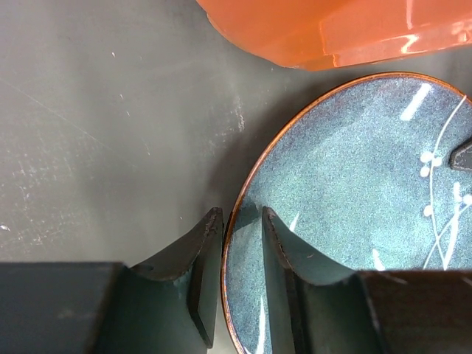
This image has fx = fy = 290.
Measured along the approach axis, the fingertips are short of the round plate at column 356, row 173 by three centimetres.
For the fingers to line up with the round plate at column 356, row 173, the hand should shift seven centimetres to the right.
